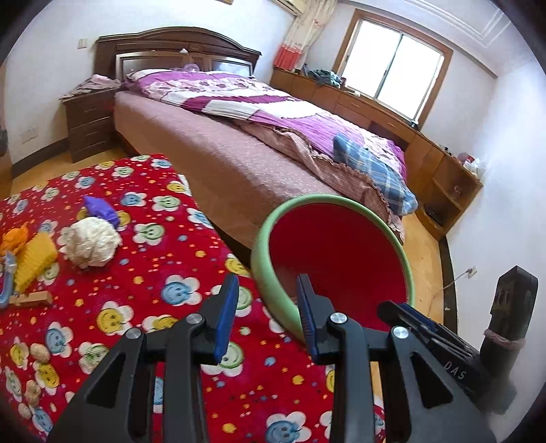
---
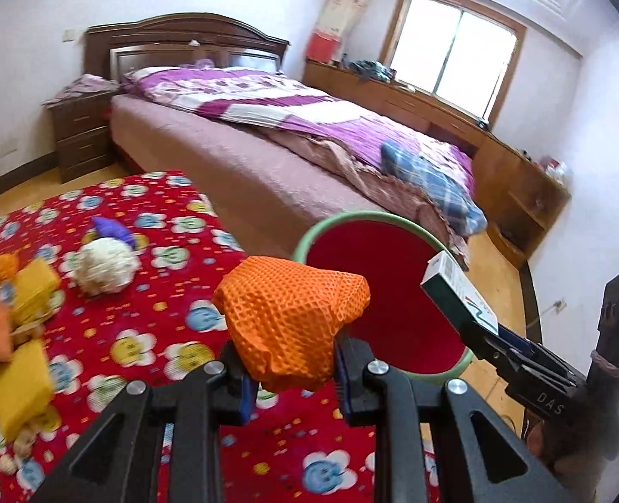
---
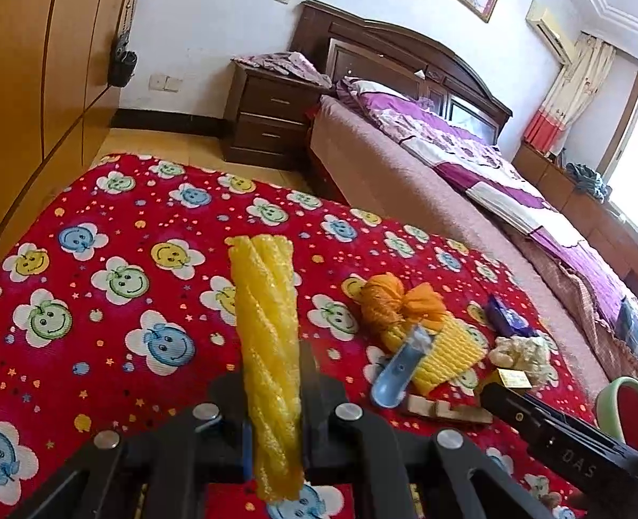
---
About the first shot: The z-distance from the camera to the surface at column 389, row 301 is 15 centimeters.
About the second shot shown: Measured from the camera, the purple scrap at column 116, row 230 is 23 centimeters away.
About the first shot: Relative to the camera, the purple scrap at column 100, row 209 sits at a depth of 19 centimeters.
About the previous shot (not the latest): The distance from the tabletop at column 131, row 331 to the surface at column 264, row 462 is 15 centimeters.
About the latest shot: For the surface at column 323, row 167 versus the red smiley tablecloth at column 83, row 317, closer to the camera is the red smiley tablecloth at column 83, row 317.
